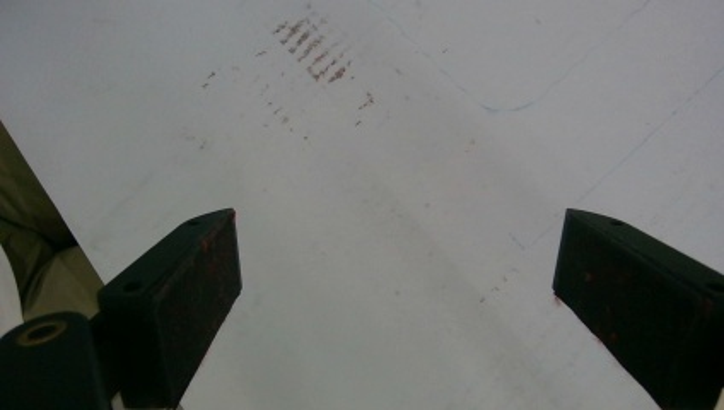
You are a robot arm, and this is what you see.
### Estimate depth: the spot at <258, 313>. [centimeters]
~25 centimeters

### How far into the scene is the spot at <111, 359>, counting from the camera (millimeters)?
~63 millimeters

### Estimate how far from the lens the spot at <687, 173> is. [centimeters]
~24 centimeters

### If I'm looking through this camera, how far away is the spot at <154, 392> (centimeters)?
~6 centimeters

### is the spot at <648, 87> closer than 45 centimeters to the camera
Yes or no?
yes

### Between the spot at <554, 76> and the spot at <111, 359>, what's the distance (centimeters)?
~30 centimeters

